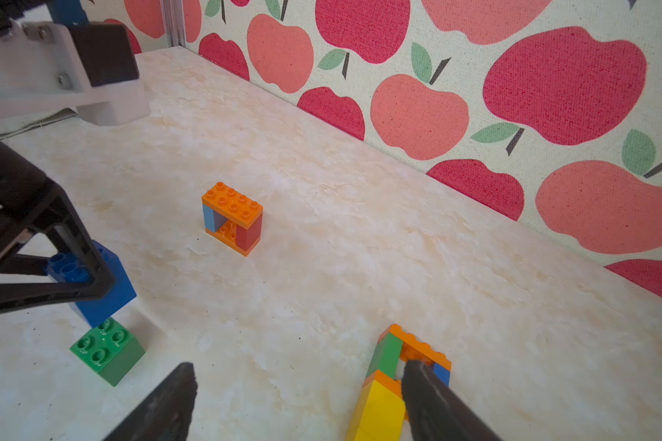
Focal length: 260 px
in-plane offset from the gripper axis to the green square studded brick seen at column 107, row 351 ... left by 14.6 cm, down by 8.1 cm
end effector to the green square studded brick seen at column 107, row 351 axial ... 7.7 cm
